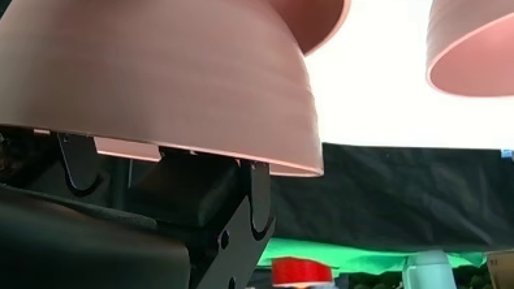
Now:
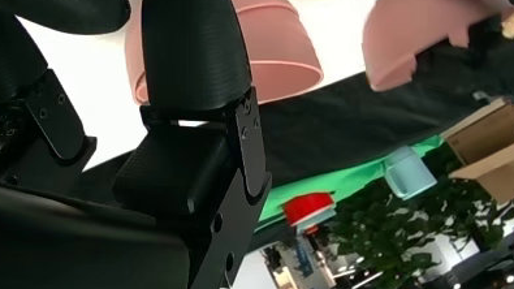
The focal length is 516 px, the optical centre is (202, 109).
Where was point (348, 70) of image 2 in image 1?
[408, 140]
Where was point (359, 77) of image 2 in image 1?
[419, 153]
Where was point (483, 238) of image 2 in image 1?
out of view
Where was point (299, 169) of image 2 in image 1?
[307, 229]
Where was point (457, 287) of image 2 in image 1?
out of view
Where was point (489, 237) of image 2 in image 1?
out of view
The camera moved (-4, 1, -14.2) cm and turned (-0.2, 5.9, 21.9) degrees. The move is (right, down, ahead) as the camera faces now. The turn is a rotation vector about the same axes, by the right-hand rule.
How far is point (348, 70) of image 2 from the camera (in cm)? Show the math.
Match in image 1: (408, 140)
Lens distortion: small
With the camera's turn undone = (408, 140) rotated by (0.2, -5.9, -21.9) degrees = (346, 71)
Parallax in x = 346 - 348 = -2 px, too small to triangulate
Depth by eye ≈ 77.4 cm
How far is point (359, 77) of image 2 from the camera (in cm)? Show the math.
Match in image 1: (419, 153)
Lens distortion: small
With the camera's turn undone = (419, 153) rotated by (0.2, -5.9, -21.9) degrees = (360, 78)
Parallax in x = 360 - 359 = 1 px, too small to triangulate
Depth by eye ≈ 99.4 cm
